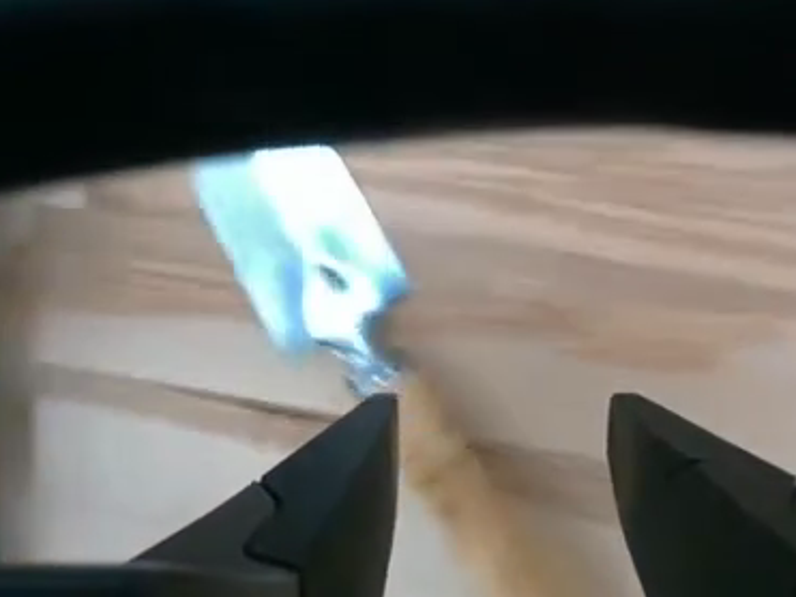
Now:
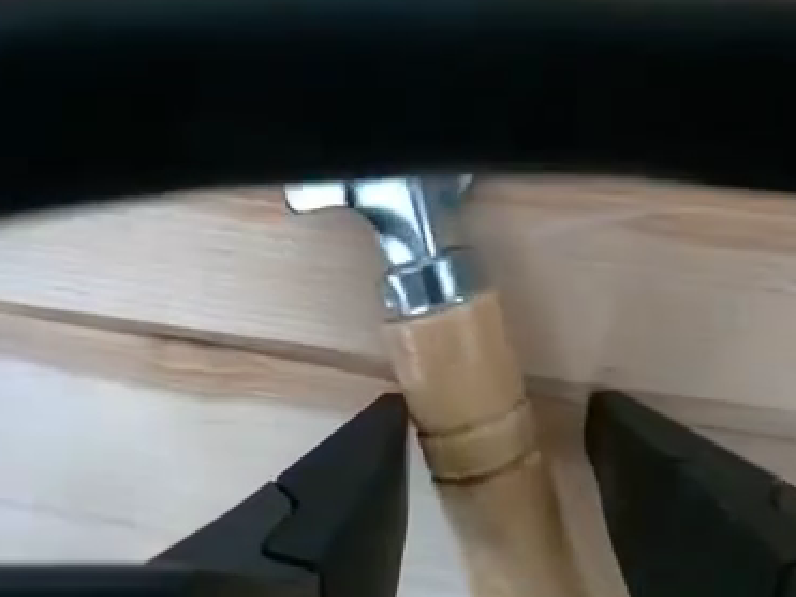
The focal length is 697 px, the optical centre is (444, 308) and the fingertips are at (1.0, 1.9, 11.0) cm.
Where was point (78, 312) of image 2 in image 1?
[205, 390]
